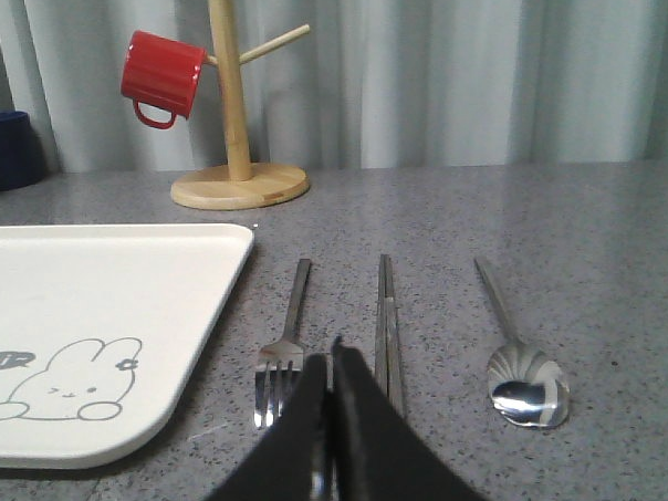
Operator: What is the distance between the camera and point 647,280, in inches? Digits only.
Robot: 15
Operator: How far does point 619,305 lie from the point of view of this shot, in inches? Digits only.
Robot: 13
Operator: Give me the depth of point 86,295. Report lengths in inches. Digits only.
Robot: 15
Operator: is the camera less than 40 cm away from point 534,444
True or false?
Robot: True.
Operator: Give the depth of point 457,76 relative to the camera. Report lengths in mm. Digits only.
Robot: 621
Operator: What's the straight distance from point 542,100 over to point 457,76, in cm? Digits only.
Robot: 10
